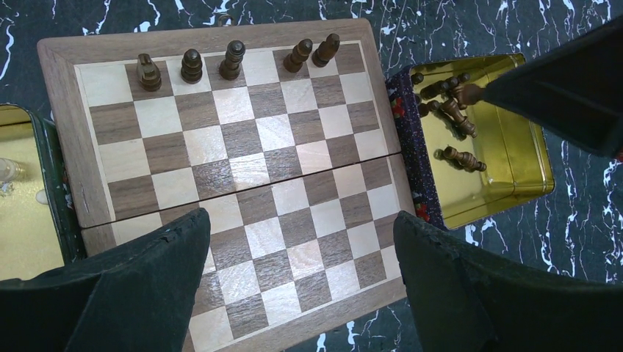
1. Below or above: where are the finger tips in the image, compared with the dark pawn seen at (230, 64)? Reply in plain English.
In the image, the finger tips are below the dark pawn seen at (230, 64).
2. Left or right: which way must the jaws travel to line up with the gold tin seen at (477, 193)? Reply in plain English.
Right, judging by the image.
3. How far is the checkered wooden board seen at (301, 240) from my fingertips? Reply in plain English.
5.6 inches.
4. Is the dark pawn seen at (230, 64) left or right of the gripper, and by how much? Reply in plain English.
I'd say 2.3 inches to the left.
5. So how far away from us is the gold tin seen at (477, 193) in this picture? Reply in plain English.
About 15.2 inches.
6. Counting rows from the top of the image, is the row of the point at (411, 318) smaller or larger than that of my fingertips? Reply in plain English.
The row number is larger for the point at (411, 318).
